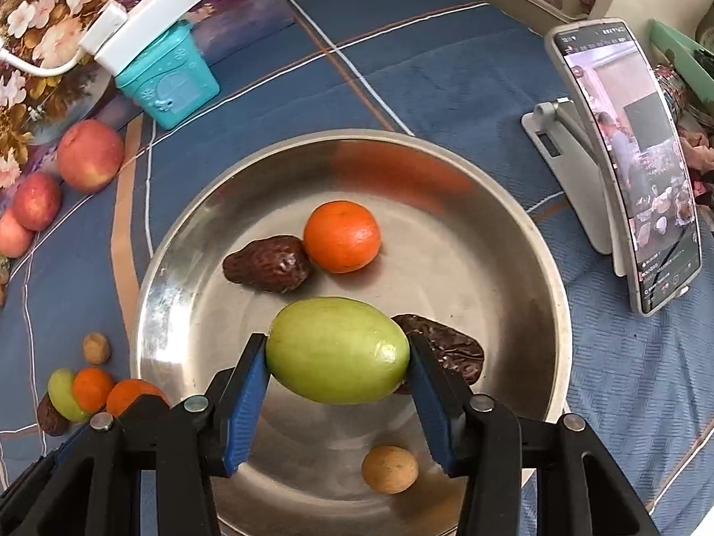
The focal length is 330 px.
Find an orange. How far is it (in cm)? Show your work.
Pixel: (340, 234)
Endpoints: (304, 244), (379, 229)
Apparent size = √((379 - 304)² + (244 - 229)²) = 76 px
Real size ≈ 3.9 cm
Distance = focal length × real size / apparent size = 330 × 3.9 / 76 = 16.9 cm
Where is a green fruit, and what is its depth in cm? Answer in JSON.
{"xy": [331, 349], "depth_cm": 10.1}
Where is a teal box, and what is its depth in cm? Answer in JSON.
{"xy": [169, 80], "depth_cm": 23.4}
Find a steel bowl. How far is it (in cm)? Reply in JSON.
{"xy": [464, 260], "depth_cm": 16.4}
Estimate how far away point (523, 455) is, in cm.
6.2
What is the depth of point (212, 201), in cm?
18.9
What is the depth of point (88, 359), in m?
0.190
